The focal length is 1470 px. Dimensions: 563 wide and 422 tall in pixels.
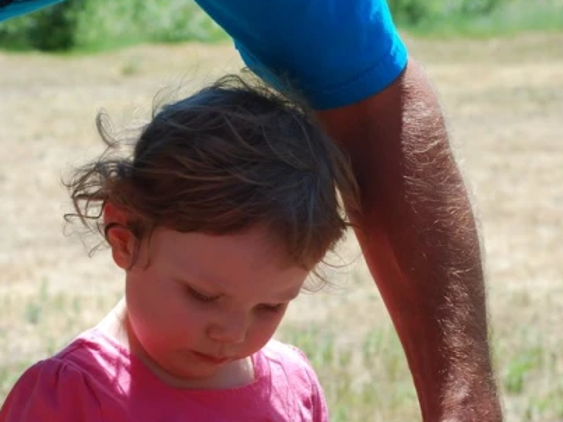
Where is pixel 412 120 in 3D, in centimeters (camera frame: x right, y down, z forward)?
(19, -13, 217)

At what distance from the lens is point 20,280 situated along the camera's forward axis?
6.85m

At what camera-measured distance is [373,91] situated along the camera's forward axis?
84.8 inches

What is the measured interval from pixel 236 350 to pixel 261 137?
11.1 inches

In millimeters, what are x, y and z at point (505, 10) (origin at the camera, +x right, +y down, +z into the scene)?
(4793, -4303, 32153)

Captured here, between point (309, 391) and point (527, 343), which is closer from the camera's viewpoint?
point (309, 391)

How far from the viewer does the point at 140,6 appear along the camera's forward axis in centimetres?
3023

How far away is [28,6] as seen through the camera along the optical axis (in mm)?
2067

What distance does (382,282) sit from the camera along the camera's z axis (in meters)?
2.16

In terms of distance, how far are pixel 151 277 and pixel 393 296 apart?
390 millimetres

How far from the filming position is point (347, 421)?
174 inches

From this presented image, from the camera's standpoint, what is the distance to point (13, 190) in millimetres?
9570

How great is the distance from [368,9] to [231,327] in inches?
21.9

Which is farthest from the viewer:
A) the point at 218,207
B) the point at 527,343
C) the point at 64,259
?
the point at 64,259

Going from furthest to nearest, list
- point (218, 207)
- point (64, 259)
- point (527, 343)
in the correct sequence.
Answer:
point (64, 259) → point (527, 343) → point (218, 207)

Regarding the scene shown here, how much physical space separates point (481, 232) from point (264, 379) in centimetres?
42

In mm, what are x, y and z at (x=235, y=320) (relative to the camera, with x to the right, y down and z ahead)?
(-59, 141, 1898)

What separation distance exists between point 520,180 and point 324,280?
7.71 m

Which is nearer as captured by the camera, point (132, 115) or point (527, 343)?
point (132, 115)

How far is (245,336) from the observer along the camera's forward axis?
6.29 ft

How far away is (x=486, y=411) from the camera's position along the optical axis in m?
2.01

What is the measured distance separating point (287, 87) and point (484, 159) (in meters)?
8.68
